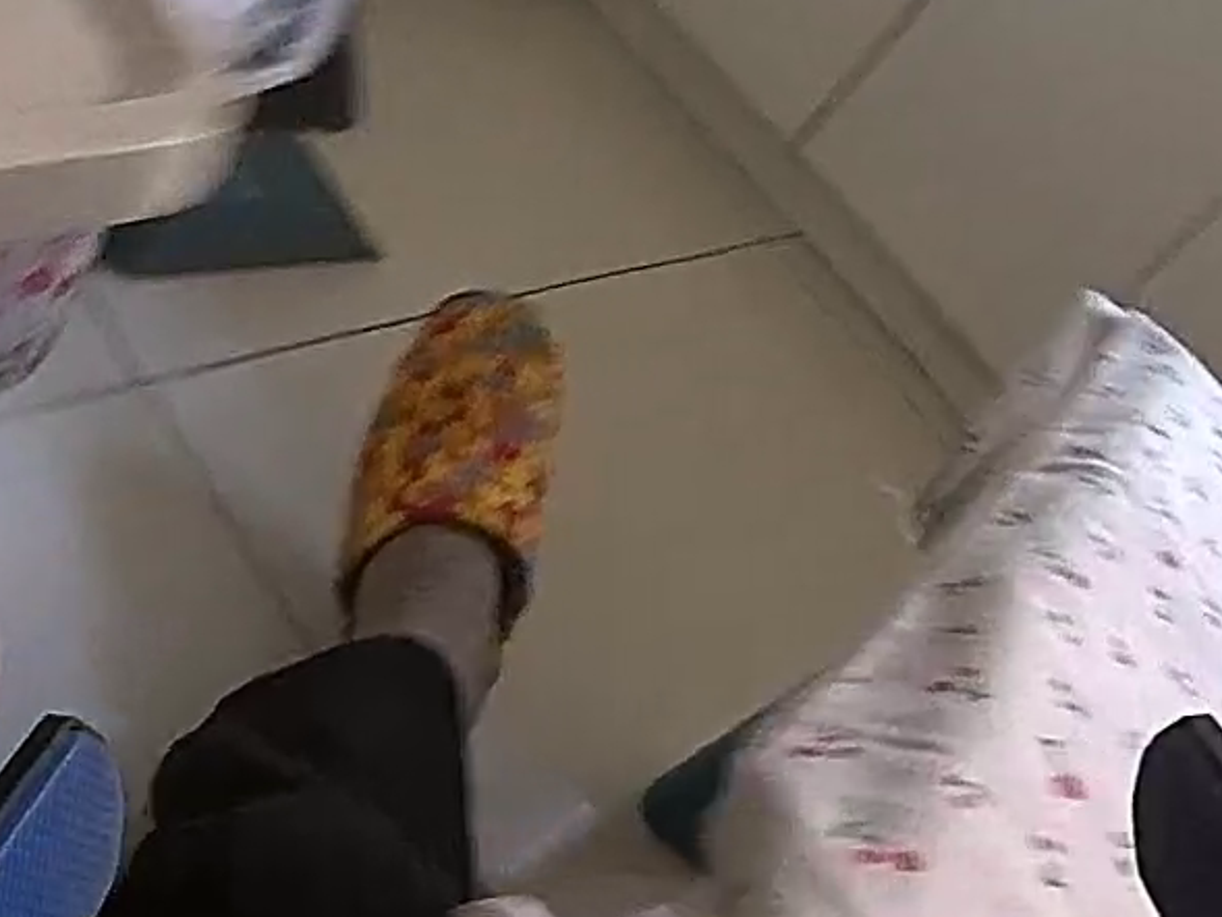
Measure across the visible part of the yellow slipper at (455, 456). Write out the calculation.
Physical size ≈ 10.9 cm
Edge pixels: (365, 440), (551, 473)
Apparent size = √((551 − 365)² + (473 − 440)²) = 189 px
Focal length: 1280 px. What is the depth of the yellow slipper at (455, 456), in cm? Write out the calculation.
Depth = focal length × physical size / apparent size = 1280 × 10.9 / 189 = 73.8 cm
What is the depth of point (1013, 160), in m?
1.26
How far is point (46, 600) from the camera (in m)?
0.64
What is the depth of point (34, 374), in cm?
73.0
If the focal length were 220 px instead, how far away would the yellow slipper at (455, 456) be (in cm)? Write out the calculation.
Depth = focal length × physical size / apparent size = 220 × 10.9 / 189 = 12.7 cm
